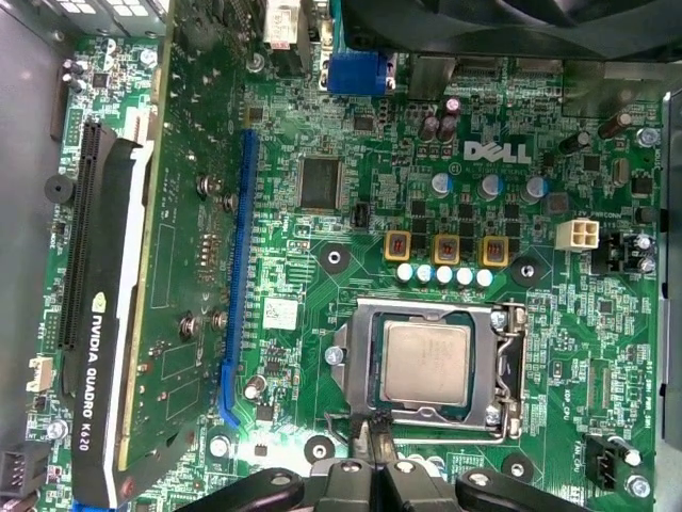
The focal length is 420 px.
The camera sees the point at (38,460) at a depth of 16.2 centimetres.
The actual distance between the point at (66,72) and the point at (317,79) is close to 10.6 centimetres.
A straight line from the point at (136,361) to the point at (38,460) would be 11.0 centimetres long.
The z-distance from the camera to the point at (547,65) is 16.5 centimetres.
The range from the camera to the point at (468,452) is 15.9 centimetres.
